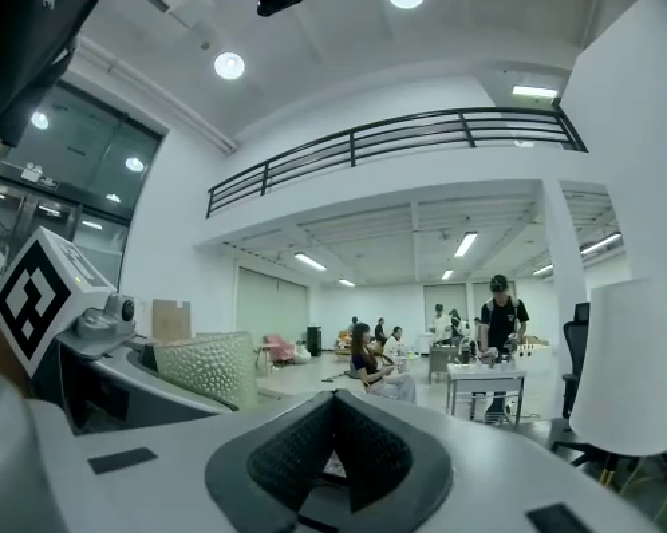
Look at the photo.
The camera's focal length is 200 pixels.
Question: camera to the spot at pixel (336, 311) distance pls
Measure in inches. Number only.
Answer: 255.1

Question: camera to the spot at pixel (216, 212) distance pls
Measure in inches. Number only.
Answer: 145.6

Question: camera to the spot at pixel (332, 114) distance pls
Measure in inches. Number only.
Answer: 125.4

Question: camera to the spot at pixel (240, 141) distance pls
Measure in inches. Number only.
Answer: 163.1

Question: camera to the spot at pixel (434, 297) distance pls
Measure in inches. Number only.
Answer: 226.6

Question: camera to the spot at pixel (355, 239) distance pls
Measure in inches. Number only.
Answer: 151.6

